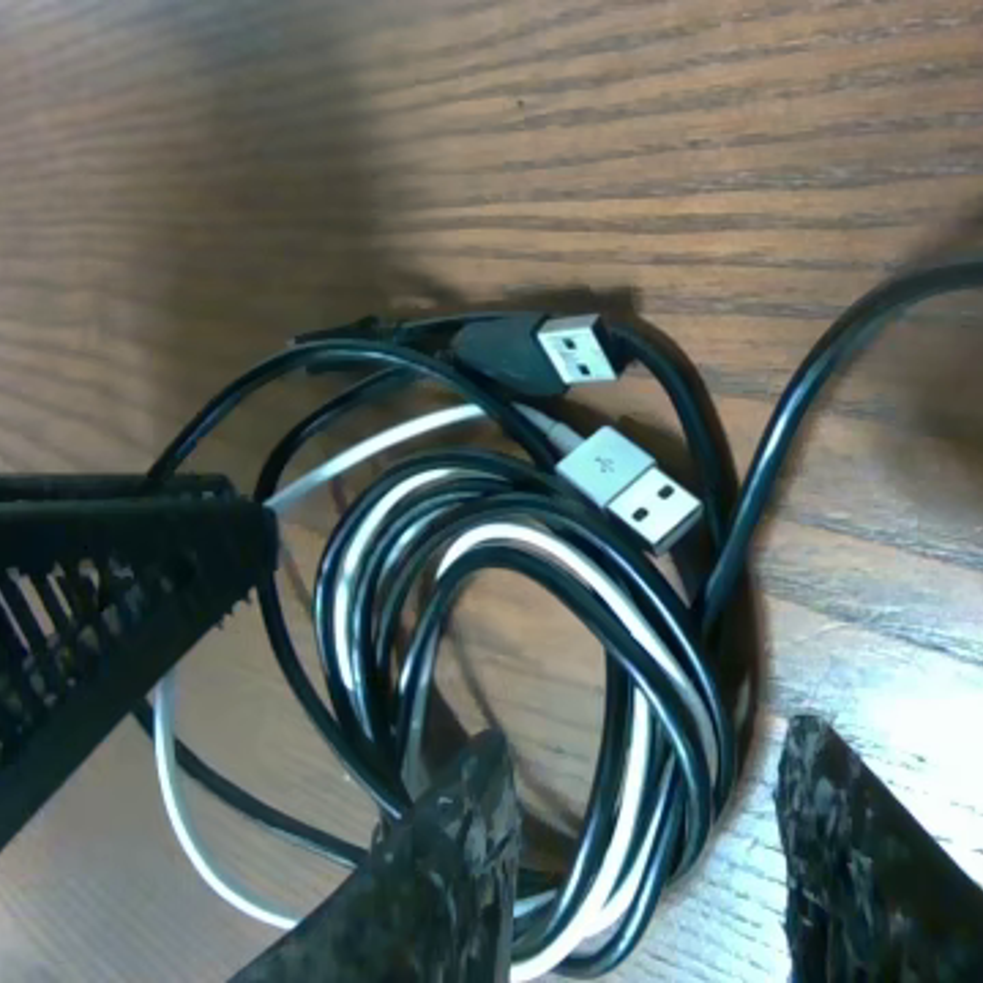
[request] How far forward must the end effector still travel before its fingertips draw even with the grey connector located at (607,468)?
[reply] 7.4 centimetres
[request] Does the ray from the fingers go within 2 centimetres of the grey connector located at (607,468)? Write 1 for yes and 0 for no.
[reply] 1
